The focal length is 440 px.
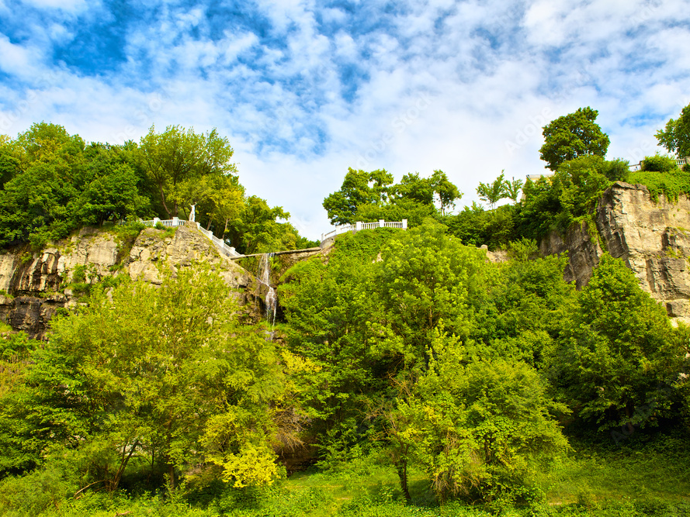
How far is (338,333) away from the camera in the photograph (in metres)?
19.7

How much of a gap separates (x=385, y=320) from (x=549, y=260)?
403 inches

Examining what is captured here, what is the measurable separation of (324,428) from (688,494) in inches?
479

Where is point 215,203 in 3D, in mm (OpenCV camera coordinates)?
(-10231, -4341, 34564)

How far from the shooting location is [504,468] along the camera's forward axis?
11666 mm

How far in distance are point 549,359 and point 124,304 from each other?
1667 centimetres

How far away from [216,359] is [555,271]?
1753cm

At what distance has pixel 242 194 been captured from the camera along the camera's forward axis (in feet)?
123

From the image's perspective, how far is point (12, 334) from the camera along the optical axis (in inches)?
1048

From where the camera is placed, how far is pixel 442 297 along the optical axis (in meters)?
18.4

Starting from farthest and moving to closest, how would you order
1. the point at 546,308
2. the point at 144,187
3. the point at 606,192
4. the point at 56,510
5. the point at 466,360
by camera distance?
1. the point at 144,187
2. the point at 606,192
3. the point at 546,308
4. the point at 466,360
5. the point at 56,510

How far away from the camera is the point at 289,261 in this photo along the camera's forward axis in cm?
3026

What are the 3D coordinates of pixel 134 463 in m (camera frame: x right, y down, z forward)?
(-7.64, 7.47, 15.86)

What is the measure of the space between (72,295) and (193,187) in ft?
37.6

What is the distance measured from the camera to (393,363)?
19872 mm

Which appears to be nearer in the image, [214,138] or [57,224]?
[57,224]

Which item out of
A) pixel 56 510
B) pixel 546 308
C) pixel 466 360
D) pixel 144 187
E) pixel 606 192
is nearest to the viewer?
pixel 56 510

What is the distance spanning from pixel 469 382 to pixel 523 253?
63.3 feet

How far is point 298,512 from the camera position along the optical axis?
13.0 metres

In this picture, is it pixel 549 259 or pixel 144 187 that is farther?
pixel 144 187

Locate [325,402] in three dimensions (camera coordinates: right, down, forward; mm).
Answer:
(-799, 5905, 18003)

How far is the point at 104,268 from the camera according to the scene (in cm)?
2899
